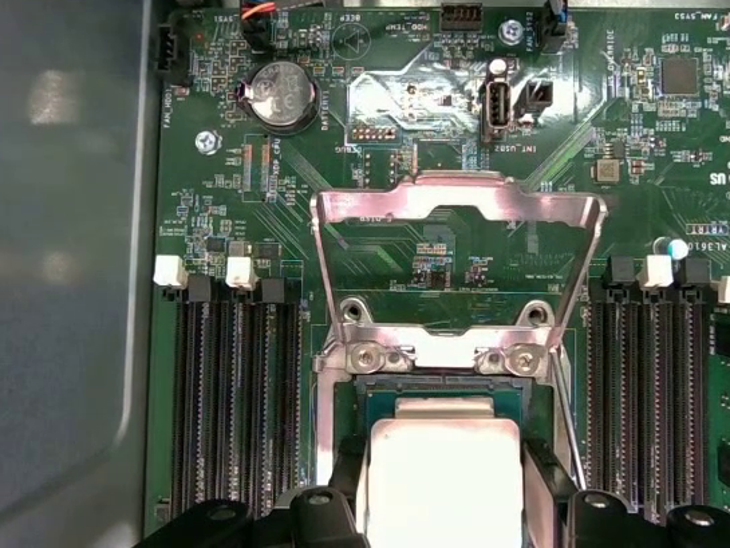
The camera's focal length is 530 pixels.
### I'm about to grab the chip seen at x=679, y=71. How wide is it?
Approx. 1.1 cm.

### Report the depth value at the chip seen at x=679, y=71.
Approx. 16.3 cm.

